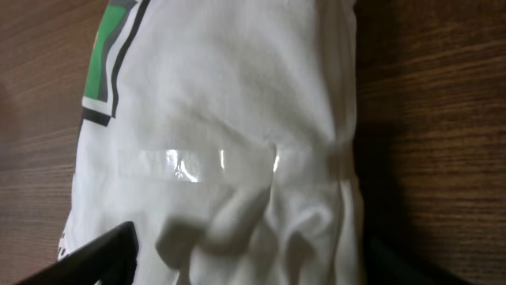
fingertip centering move for the white garment at <202, 165>:
Left 1.7 centimeters, up 2.4 centimeters
the white garment at <202, 165> approach depth from the gripper tips:
1.0 centimeters
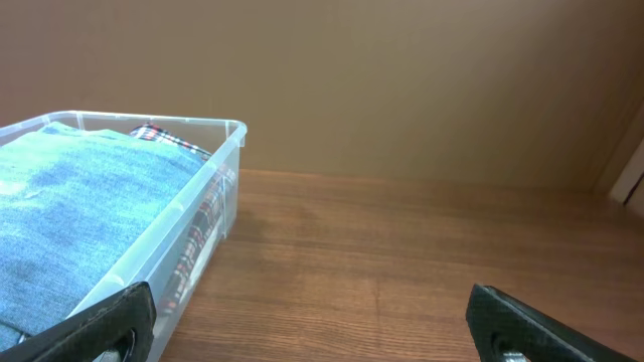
the plaid cloth at <204, 230> approach depth from the gripper tips:
21.3 centimeters
